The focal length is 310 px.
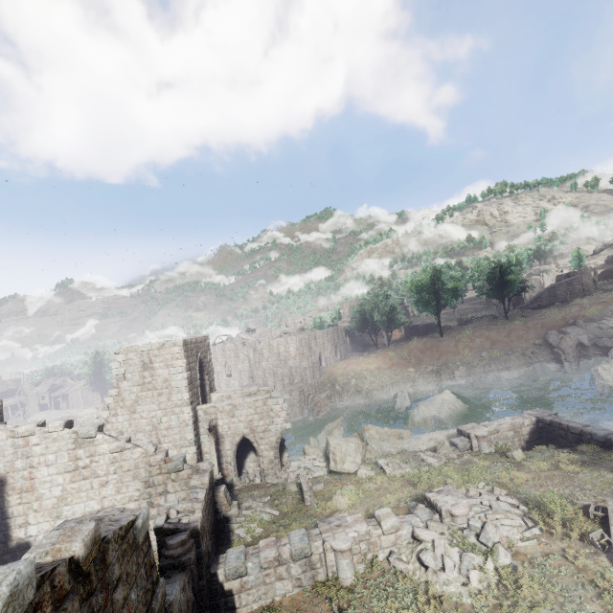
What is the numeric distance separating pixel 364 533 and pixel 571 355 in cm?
4081

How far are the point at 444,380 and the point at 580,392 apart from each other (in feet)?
44.3

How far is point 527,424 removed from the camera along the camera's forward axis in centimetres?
1858

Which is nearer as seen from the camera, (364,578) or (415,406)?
(364,578)

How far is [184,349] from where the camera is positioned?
19609mm

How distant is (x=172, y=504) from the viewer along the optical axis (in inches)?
430

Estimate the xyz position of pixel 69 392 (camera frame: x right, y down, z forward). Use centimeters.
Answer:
(-6018, 2176, 7781)

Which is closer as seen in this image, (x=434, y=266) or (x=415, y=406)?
(x=415, y=406)

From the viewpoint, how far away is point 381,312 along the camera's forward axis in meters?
55.3

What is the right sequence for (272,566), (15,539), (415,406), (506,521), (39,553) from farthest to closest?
(415,406) > (15,539) > (506,521) > (272,566) > (39,553)

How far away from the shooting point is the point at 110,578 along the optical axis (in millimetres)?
5090

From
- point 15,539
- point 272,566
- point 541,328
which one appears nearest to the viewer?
point 272,566

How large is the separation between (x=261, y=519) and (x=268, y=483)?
467 centimetres

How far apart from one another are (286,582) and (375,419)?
25349mm

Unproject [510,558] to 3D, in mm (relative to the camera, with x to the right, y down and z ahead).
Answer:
(6589, 8170, 9922)

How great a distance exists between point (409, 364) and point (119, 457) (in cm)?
4143

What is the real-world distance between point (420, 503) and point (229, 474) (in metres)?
12.3

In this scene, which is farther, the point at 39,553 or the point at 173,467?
the point at 173,467

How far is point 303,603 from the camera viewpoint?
10.2 metres

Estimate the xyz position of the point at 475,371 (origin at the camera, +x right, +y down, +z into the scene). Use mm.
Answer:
(22666, 8668, 41094)

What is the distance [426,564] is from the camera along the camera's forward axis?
10195mm

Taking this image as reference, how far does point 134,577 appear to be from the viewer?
5.93 m

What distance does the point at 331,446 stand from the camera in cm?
1830
